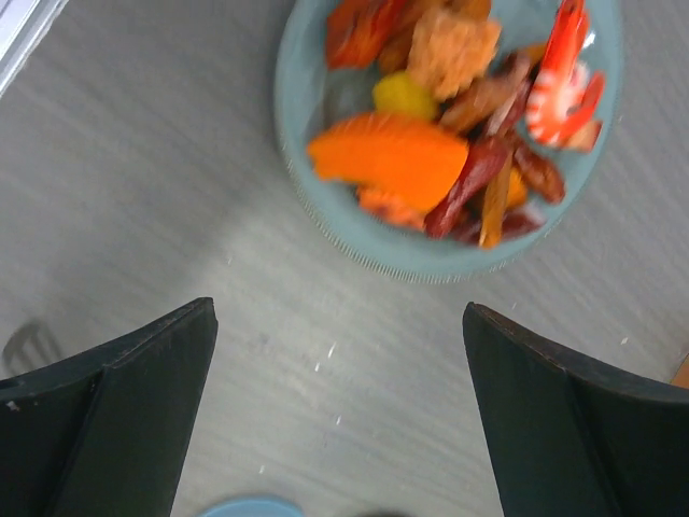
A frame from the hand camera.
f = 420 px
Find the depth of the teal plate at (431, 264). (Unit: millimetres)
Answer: 280 millimetres or so.
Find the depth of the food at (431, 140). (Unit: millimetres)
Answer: 202 millimetres or so.
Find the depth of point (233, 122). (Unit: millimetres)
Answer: 241 millimetres or so.
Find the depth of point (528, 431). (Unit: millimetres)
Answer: 98 millimetres or so.
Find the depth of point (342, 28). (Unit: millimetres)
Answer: 194 millimetres or so.
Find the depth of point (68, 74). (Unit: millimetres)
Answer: 216 millimetres or so.
